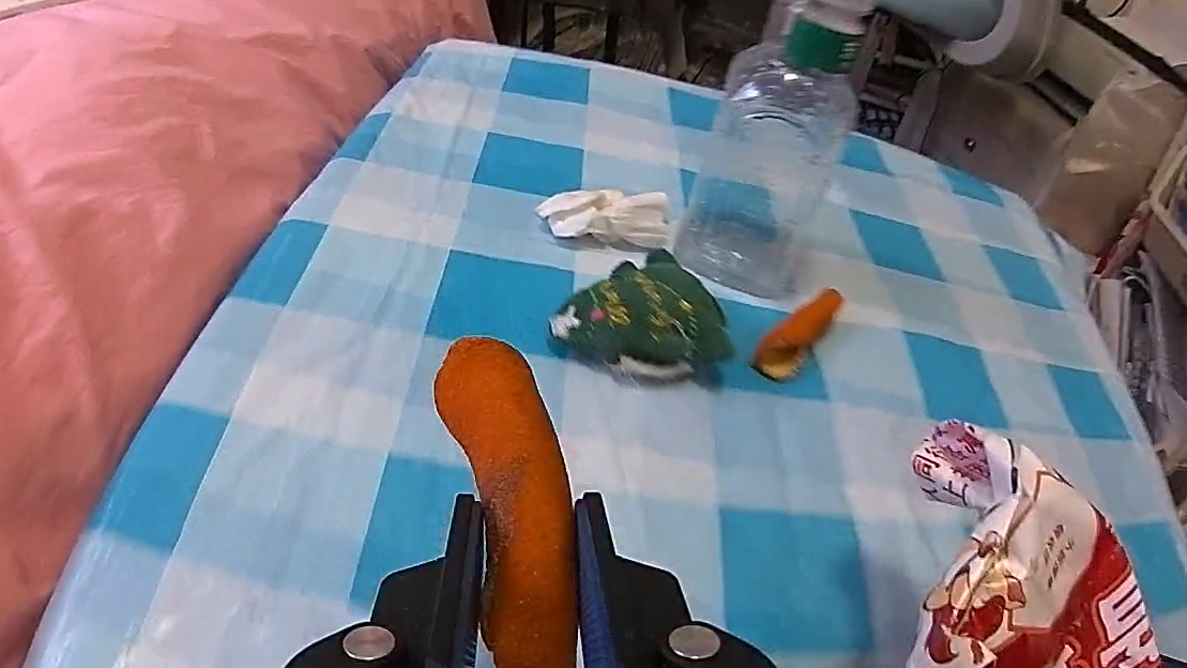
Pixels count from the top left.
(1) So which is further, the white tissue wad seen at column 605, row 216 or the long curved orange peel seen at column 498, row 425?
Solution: white tissue wad
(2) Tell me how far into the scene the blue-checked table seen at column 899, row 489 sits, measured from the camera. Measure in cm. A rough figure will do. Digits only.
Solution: 23
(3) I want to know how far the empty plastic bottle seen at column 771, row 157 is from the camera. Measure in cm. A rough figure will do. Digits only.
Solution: 25
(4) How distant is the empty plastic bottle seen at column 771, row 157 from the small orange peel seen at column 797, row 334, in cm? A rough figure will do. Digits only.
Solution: 7
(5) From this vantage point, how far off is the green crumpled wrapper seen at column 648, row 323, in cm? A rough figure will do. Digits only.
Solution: 24
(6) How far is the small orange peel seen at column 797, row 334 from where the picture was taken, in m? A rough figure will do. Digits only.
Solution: 0.26
